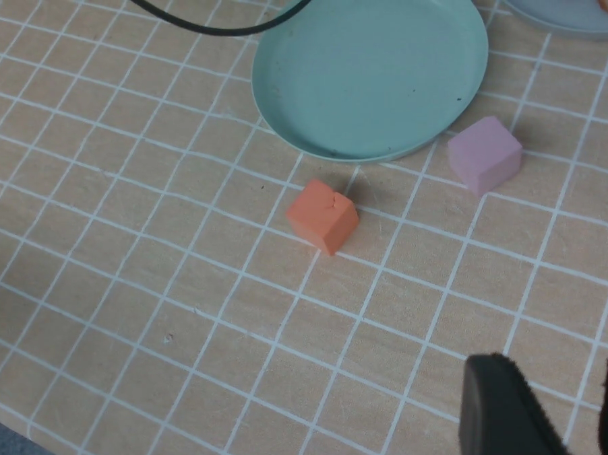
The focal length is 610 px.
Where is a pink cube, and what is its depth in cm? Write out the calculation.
Pixel: (484, 150)
Endpoints: (456, 174), (513, 136)
Size in the image = √((513 − 456)² + (174 − 136)²) = 69 px
True size ≈ 4.5 cm
Depth = focal length × true size ÷ size in the image = 610 × 4.5 ÷ 69 = 39.8 cm
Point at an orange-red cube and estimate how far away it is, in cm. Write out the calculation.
Pixel: (320, 214)
Endpoints: (297, 197), (349, 236)
Size in the image = √((349 − 297)² + (236 − 197)²) = 65 px
True size ≈ 4.8 cm
Depth = focal length × true size ÷ size in the image = 610 × 4.8 ÷ 65 = 45.0 cm
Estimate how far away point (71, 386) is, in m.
0.462
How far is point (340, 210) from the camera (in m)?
0.426
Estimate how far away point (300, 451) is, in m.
0.403
